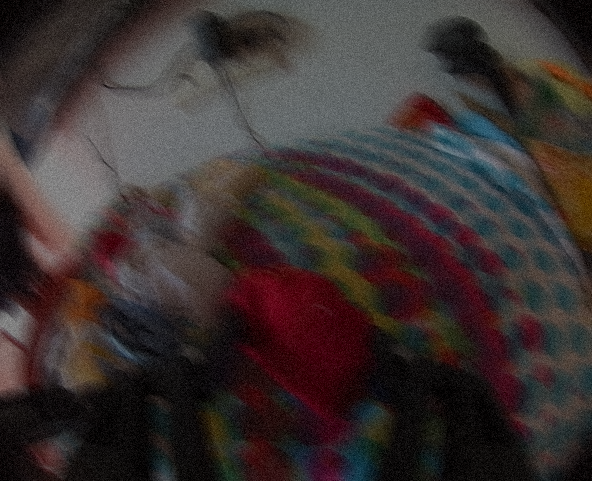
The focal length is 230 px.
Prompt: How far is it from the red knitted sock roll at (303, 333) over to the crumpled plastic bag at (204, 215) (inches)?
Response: 4.8 inches

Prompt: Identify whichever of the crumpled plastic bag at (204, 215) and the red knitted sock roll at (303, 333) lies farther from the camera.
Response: The crumpled plastic bag

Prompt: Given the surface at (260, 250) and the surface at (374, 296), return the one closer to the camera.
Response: The surface at (374, 296)

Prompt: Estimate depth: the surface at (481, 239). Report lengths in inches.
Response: 5.0 inches

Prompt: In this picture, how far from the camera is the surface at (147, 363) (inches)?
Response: 4.5 inches

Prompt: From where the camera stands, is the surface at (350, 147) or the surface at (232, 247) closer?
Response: The surface at (232, 247)

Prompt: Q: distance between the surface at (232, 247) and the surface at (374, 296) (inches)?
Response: 5.1 inches

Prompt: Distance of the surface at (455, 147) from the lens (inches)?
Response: 7.2 inches

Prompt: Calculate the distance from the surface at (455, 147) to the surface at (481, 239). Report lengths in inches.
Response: 4.8 inches

